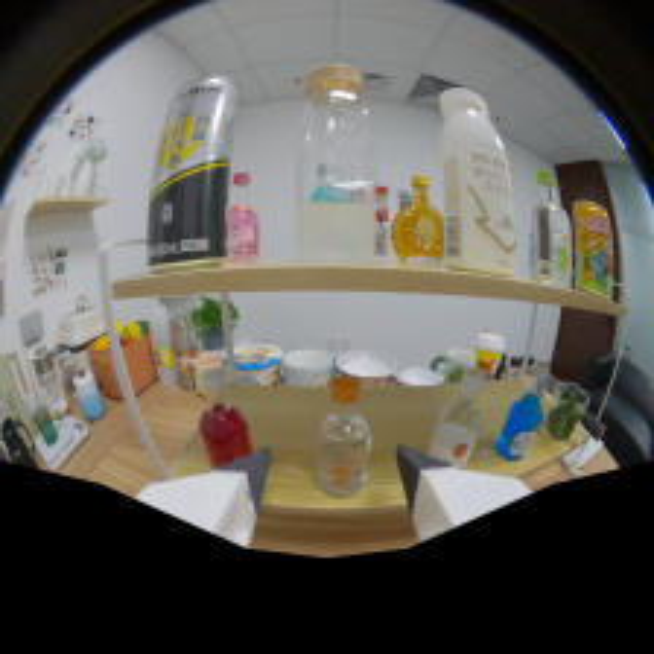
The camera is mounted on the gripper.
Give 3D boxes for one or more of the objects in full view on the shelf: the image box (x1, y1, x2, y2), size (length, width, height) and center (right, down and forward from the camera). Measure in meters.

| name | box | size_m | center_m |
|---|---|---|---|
| clear bottle with orange cap | [315, 377, 371, 496] | [0.034, 0.018, 0.098] | [0.013, 0.085, 0.162] |

